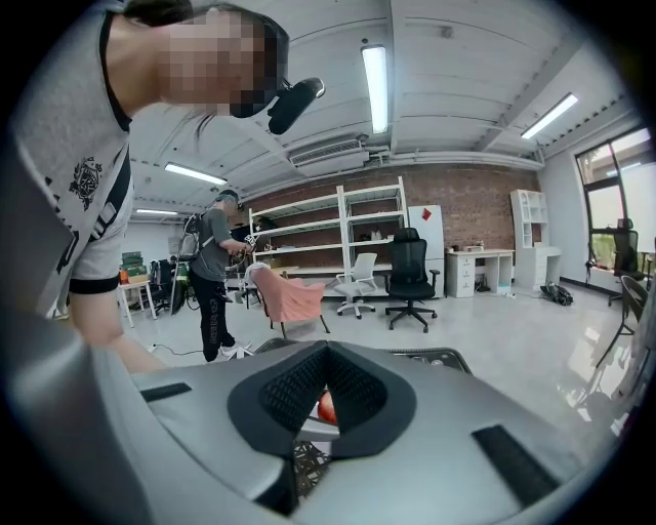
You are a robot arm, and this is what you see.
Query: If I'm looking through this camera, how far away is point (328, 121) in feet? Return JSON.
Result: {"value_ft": 5.5}
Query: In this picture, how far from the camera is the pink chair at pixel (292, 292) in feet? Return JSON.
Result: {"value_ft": 4.3}
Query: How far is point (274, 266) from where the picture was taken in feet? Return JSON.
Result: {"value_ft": 8.9}
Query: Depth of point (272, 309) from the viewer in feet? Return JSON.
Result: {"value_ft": 4.4}
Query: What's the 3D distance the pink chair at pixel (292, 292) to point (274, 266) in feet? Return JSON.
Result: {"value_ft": 5.2}
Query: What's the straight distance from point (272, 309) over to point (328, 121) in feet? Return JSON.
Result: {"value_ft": 7.9}
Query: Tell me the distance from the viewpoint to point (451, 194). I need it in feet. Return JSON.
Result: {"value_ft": 7.2}
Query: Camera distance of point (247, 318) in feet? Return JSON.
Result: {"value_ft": 6.7}
